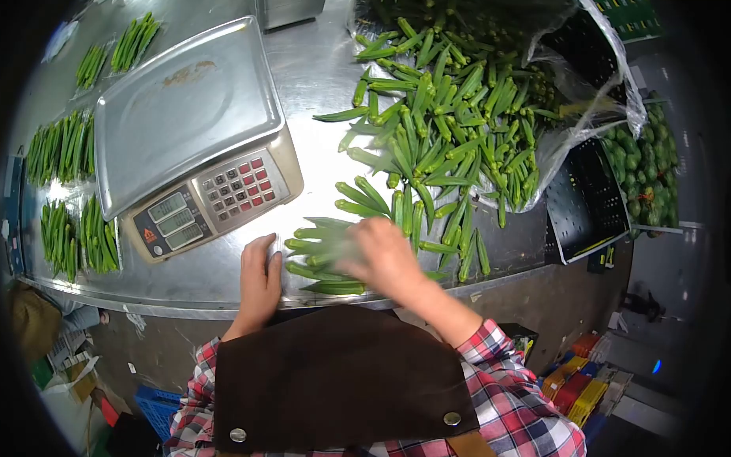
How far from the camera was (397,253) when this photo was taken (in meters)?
0.320

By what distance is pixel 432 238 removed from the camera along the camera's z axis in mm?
492

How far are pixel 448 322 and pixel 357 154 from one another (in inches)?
12.22

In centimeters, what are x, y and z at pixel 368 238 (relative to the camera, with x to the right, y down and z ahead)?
(0.4, 1.3, 32.5)

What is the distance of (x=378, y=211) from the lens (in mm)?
440

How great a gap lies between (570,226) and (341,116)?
1.050 metres

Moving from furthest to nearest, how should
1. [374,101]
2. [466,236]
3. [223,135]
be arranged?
[466,236] > [374,101] > [223,135]

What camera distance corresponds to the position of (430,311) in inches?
12.04

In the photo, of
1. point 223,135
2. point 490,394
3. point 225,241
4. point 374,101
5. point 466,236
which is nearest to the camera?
point 490,394

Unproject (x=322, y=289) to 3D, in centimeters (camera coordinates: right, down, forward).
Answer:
(-7.5, 10.6, 41.0)

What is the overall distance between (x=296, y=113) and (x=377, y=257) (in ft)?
0.985

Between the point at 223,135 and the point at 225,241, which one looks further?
the point at 225,241

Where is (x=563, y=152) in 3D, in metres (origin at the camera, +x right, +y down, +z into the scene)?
(0.503, -0.194, 0.442)

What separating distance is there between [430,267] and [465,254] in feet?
0.286

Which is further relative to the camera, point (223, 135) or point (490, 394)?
point (223, 135)

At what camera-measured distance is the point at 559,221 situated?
0.819m

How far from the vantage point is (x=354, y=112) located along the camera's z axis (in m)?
0.407

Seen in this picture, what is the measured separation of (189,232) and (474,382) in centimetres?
44.0

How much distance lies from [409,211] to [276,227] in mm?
263

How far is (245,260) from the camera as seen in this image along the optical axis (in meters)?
0.322

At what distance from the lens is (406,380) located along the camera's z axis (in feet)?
0.606

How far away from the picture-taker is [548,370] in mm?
1778

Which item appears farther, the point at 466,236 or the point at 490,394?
the point at 466,236
